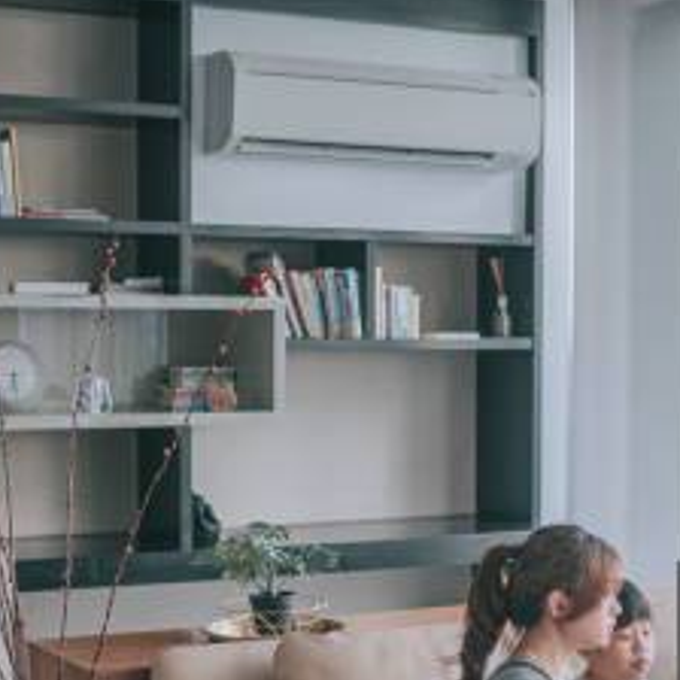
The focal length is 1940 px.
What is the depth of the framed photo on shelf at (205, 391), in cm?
575.0
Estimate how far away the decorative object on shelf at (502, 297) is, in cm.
638.7
